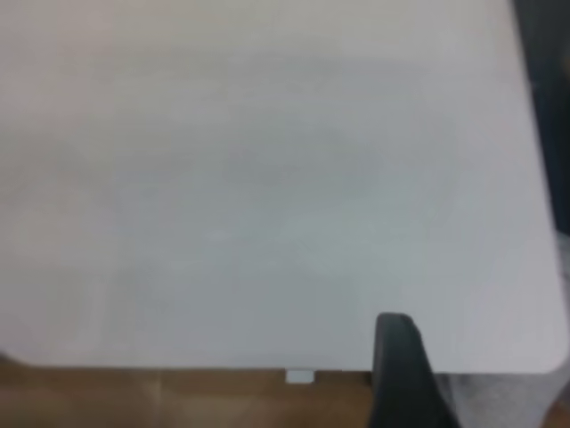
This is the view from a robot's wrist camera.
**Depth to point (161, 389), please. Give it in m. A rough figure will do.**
0.38 metres.

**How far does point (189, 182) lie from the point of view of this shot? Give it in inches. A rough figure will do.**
17 inches.

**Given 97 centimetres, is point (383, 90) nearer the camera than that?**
Yes.

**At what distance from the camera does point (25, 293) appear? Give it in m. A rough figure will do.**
0.39 metres.

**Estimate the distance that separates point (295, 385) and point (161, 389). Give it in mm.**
93 millimetres.

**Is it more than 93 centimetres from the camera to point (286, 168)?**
No.

